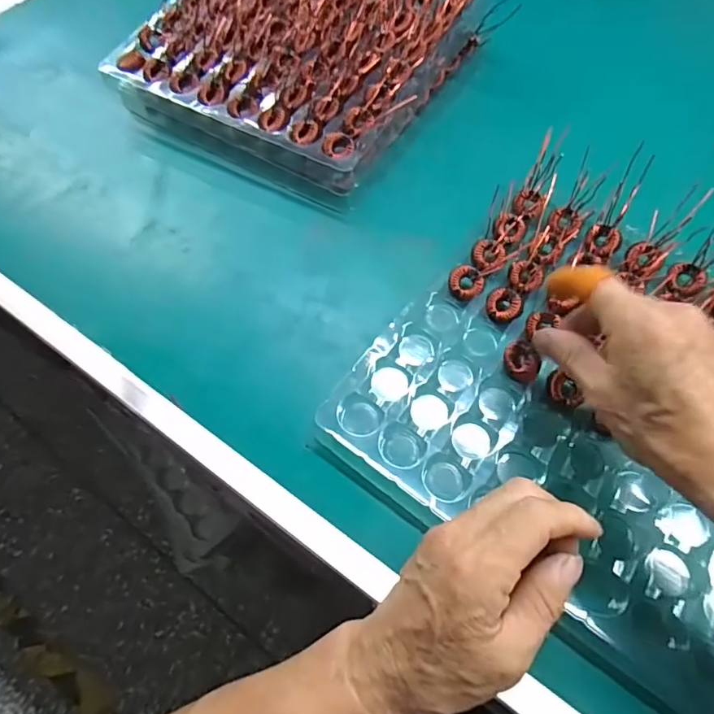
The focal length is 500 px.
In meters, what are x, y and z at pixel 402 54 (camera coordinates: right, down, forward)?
(0.043, -0.281, 0.448)

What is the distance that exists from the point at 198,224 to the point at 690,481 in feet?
1.326

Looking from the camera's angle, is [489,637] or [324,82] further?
[324,82]

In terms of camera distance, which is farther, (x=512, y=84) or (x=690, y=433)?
(x=512, y=84)

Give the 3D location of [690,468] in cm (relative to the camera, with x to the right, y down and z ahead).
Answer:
(15.3, 5.1, 22.8)

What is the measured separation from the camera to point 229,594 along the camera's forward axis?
940 mm

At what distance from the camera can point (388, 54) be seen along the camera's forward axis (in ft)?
1.473

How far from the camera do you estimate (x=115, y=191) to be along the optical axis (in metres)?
0.459

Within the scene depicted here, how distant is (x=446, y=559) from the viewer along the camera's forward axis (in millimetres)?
236

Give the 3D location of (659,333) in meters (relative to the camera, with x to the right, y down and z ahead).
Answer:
(0.145, -0.012, 0.234)

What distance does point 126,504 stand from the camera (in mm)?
1026

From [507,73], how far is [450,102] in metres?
0.095

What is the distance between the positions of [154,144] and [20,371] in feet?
2.865

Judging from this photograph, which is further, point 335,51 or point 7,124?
point 7,124

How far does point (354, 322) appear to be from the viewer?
387 mm

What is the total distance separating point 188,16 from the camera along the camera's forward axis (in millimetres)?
489

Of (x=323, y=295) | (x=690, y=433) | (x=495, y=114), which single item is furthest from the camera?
(x=495, y=114)

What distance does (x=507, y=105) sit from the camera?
51.7cm

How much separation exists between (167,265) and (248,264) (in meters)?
0.067

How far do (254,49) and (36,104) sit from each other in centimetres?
25.1

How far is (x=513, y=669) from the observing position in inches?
8.95

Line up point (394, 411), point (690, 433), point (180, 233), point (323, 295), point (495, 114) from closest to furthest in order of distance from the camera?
point (690, 433), point (394, 411), point (323, 295), point (180, 233), point (495, 114)

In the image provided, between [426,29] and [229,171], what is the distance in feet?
0.756
